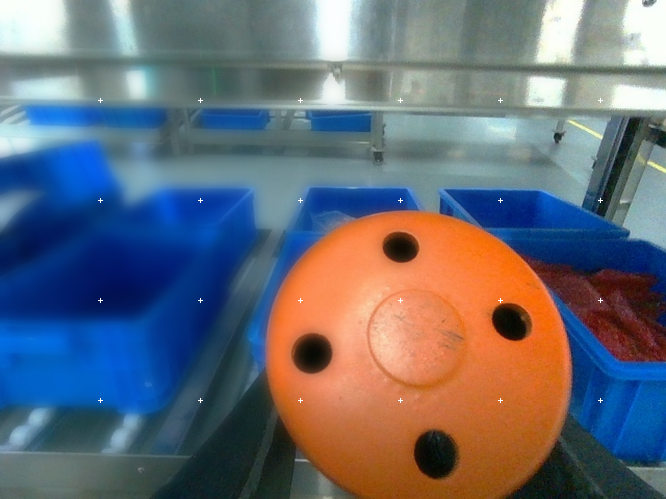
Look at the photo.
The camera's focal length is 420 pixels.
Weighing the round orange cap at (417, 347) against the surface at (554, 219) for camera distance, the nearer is the round orange cap at (417, 347).
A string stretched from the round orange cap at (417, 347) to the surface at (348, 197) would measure 130.9 cm.
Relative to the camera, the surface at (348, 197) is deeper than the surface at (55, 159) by 25.2 cm.
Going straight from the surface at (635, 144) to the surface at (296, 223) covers 91.6 cm.
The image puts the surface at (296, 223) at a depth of 103.9 cm.
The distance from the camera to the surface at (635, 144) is 109.9 cm.
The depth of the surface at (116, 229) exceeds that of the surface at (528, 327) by 89.2 cm.
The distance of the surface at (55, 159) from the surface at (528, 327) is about 133.0 cm.
